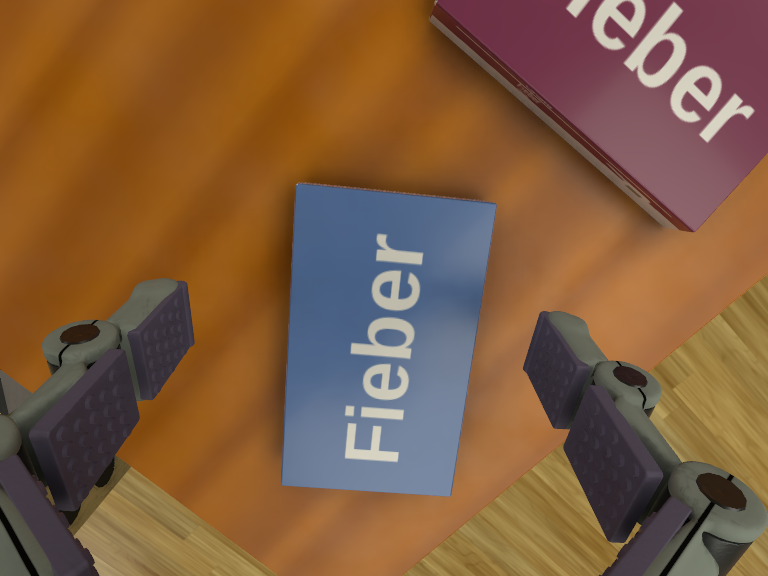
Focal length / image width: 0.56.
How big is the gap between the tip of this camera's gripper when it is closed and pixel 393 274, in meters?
0.027

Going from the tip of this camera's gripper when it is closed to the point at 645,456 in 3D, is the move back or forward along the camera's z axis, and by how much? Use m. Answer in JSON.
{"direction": "back", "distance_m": 0.052}

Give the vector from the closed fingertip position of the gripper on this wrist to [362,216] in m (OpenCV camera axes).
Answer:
(-0.001, -0.036, 0.014)

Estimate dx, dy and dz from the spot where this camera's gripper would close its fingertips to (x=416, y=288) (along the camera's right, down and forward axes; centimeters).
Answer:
(1.8, -1.1, 2.0)

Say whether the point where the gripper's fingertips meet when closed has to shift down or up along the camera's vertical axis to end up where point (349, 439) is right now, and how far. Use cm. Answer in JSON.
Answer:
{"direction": "down", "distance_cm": 4.8}

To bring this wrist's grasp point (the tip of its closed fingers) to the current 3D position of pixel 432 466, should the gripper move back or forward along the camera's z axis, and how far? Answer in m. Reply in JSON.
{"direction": "forward", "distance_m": 0.039}

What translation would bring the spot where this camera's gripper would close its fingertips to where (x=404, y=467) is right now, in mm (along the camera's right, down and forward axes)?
(14, 61, 38)

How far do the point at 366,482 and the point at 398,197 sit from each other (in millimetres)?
114

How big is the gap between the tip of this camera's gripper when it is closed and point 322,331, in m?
0.029

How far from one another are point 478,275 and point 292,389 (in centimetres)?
8.2

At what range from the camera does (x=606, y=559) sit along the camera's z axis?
130.4cm

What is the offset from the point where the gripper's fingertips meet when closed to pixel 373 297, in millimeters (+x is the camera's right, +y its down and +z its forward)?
(2, -8, 21)

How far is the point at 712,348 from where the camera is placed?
45.18 inches

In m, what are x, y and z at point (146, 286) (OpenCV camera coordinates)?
(-0.066, 0.000, 0.124)

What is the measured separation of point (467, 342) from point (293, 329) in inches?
2.55

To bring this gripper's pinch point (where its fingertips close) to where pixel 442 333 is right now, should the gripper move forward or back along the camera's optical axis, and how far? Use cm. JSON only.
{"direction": "forward", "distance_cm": 2.5}

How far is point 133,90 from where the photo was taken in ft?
0.514

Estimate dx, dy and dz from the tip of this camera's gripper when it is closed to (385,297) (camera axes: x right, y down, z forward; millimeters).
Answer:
(7, -8, 21)

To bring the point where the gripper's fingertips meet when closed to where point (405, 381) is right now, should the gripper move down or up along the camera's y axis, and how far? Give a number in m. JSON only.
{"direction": "down", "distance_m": 0.024}

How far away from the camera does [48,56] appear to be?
0.153 metres
